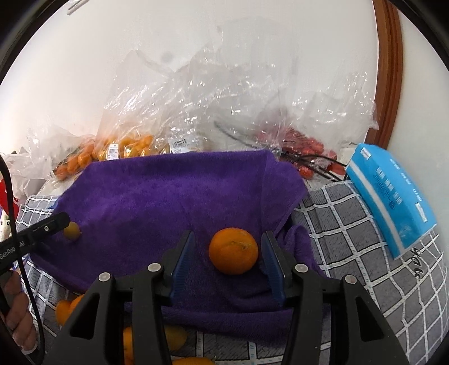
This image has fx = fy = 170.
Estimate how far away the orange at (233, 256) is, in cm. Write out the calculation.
Physical size ≈ 4.0 cm
Endpoints: (233, 227), (233, 275)
Apparent size = 275 - 227 = 48 px
Distance = focal length × physical size / apparent size = 170 × 4.0 / 48 = 14.2 cm
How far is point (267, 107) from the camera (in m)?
0.20
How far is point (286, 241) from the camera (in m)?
0.14
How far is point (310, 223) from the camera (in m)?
0.18
